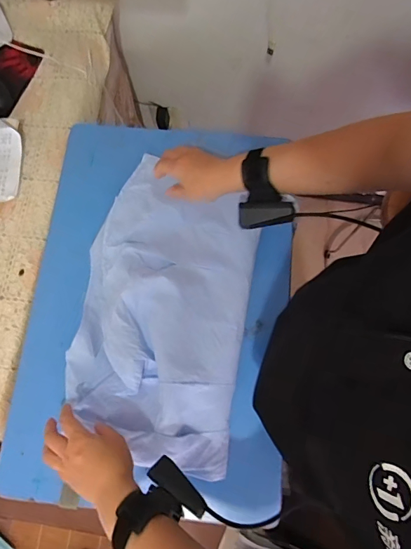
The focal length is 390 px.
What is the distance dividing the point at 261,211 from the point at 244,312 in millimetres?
153

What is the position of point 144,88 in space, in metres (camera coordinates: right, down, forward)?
(-0.163, -0.493, 1.040)

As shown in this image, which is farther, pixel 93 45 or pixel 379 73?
pixel 379 73

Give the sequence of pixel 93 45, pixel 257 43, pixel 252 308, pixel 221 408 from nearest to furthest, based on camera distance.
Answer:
pixel 221 408
pixel 252 308
pixel 93 45
pixel 257 43

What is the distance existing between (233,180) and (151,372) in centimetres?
29.6

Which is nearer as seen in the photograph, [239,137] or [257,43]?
[239,137]

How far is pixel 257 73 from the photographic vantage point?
980mm

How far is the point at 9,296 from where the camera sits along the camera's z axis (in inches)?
25.05

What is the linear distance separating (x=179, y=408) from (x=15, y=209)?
44.4 centimetres

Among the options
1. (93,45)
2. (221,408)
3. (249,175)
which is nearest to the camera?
(249,175)

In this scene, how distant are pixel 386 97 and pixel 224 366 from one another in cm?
87.1

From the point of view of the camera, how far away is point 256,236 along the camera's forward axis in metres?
0.602

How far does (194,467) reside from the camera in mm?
516

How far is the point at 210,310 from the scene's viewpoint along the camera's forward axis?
22.21 inches

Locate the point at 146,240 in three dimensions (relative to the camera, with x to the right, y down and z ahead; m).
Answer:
(-0.092, -0.053, 0.610)

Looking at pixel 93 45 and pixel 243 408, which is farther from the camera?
pixel 93 45

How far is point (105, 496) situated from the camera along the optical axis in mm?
397

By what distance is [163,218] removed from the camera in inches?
24.31

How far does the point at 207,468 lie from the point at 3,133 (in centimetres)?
64.4

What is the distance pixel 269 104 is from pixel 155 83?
1.029ft

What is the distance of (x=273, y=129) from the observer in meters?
1.160

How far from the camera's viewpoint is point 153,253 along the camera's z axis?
23.51 inches

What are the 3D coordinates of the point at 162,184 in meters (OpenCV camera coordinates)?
(-0.069, -0.143, 0.626)
